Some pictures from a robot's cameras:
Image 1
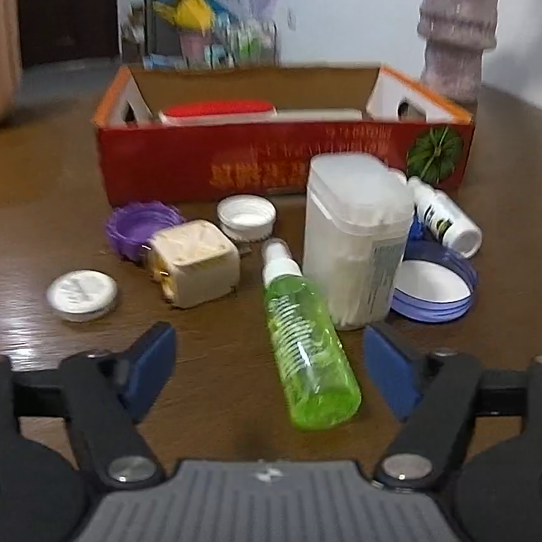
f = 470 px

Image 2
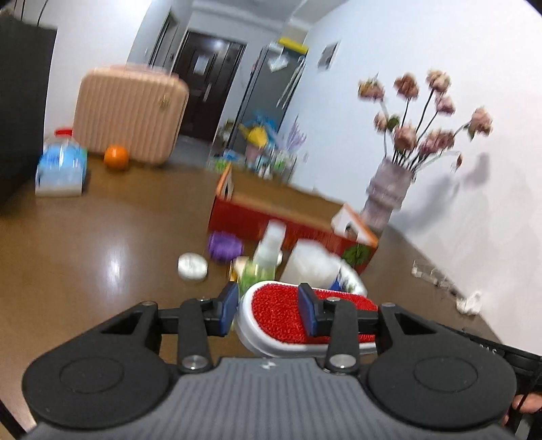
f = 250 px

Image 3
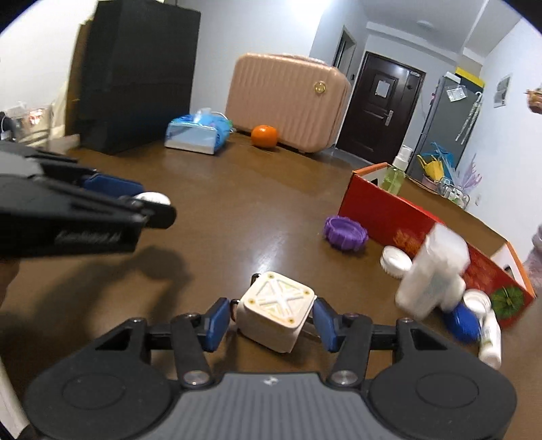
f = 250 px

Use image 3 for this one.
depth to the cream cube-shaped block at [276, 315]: 13.4 cm
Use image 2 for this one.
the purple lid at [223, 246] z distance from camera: 38.2 cm
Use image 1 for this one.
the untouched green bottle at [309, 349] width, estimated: 3.2 cm
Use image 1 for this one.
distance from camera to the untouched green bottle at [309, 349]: 20.8 cm
